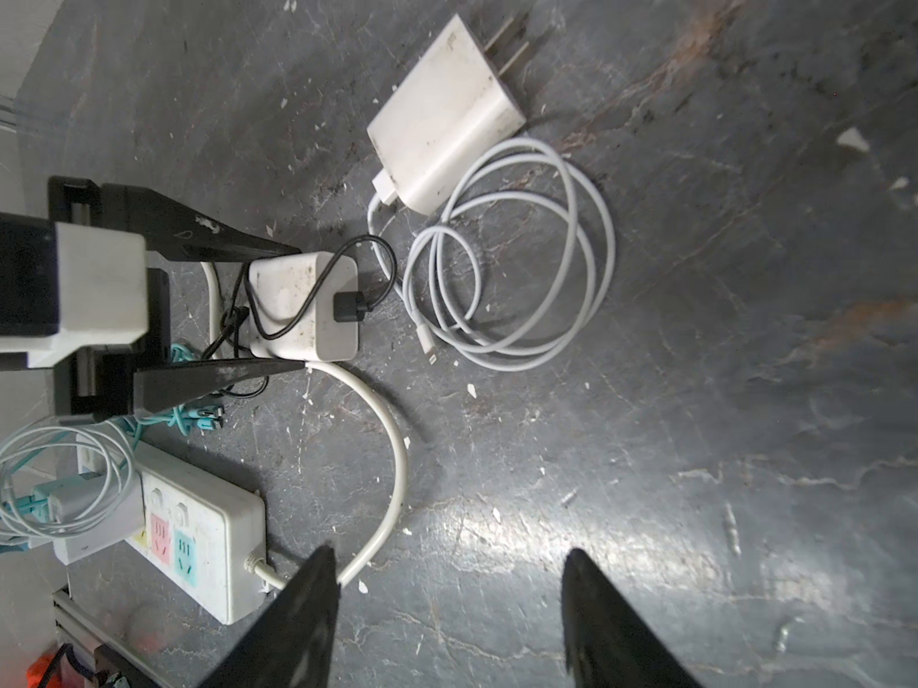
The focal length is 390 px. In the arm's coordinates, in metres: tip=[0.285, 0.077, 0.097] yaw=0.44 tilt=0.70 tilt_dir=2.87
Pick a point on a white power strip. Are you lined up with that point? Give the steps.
White power strip: pixel (201, 536)
Going straight down, the gripper lands at: (553, 460)
Offset right in the image ≈ -0.245 m
Offset up in the image ≈ -0.085 m
Image right, in the arm's axes = (cos(yaw), sin(yaw)) = (cos(0.44), sin(0.44)) = (0.905, 0.426)
Image up, in the arm's axes = (-sin(yaw), cos(yaw)) = (-0.426, 0.905)
Move = offset right * image right + offset up * image up = -0.245 * (0.905, 0.426) + (-0.085) * (-0.426, 0.905) = (-0.186, -0.181) m
Goal = tip + move = (0.285, 0.077) + (-0.186, -0.181) = (0.099, -0.104) m
Length of the move = sqrt((-0.186)^2 + (-0.181)^2) = 0.260 m
Lined up (within 0.02 m)? 0.260 >= 0.02, so no
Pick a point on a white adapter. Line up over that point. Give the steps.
White adapter: pixel (449, 113)
Going straight down, the gripper lands at: (553, 460)
Offset right in the image ≈ -0.035 m
Offset up in the image ≈ 0.136 m
Image right, in the arm's axes = (cos(yaw), sin(yaw)) = (cos(0.44), sin(0.44)) = (0.905, 0.426)
Image up, in the arm's axes = (-sin(yaw), cos(yaw)) = (-0.426, 0.905)
Move = offset right * image right + offset up * image up = -0.035 * (0.905, 0.426) + 0.136 * (-0.426, 0.905) = (-0.090, 0.108) m
Goal = tip + move = (0.285, 0.077) + (-0.090, 0.108) = (0.195, 0.185) m
Length of the move = sqrt((-0.090)^2 + 0.108^2) = 0.141 m
Lined up before moving (within 0.02 m)? 0.141 >= 0.02, so no
